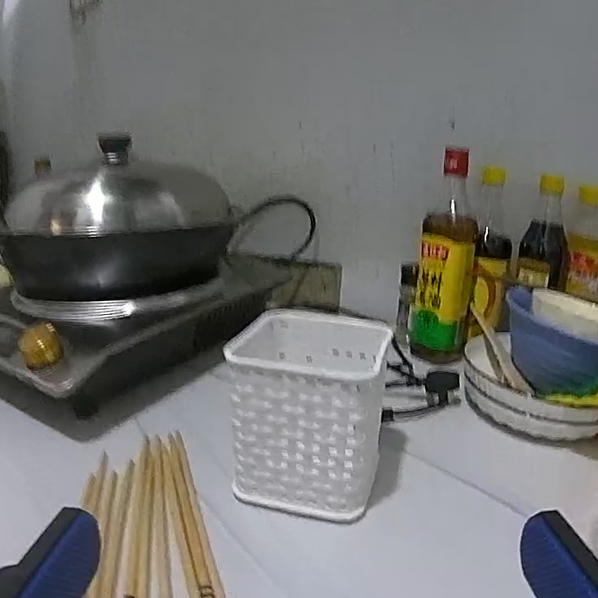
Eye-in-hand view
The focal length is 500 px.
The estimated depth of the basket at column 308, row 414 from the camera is 0.315 m.
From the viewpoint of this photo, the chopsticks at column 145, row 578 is 0.279 m away.
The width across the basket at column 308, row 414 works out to 0.099 m.
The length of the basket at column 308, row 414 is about 0.156 m.
